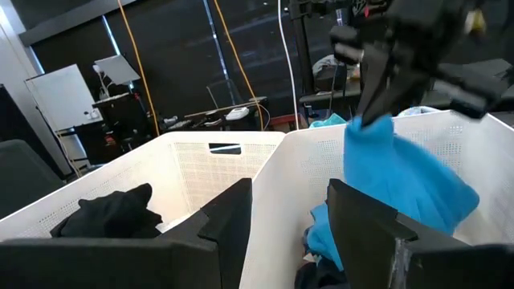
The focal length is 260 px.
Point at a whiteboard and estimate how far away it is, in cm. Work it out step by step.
Position in the image: (59, 89)
Opposite edges: (51, 72), (75, 125)
Span in the image = sqrt((75 - 51)^2 + (125 - 72)^2) = 58 px
Physical span: about 72.0 cm
Depth = focal length * physical span / span in the image = 260 * 72.0 / 58 = 322.8 cm
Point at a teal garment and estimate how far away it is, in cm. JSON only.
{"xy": [393, 171], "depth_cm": 28.7}
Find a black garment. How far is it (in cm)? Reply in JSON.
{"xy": [113, 216], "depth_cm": 30.0}
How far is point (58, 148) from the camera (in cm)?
381.5
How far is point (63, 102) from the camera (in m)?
3.43
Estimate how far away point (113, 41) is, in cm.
337.8
